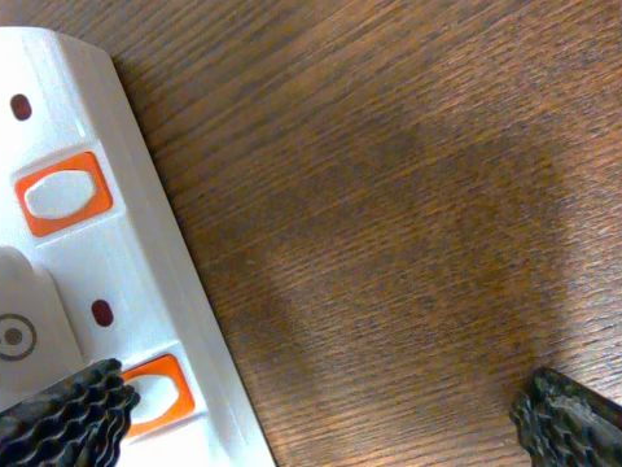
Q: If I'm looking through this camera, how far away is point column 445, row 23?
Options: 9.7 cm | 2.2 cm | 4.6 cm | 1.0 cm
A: 9.7 cm
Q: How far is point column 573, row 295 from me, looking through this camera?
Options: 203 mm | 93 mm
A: 93 mm
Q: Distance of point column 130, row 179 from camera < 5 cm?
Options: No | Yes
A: No
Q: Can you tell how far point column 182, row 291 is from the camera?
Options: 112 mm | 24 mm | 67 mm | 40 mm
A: 112 mm
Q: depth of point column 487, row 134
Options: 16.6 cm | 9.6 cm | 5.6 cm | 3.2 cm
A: 9.6 cm
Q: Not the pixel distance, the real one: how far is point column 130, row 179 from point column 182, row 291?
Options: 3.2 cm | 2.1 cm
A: 3.2 cm
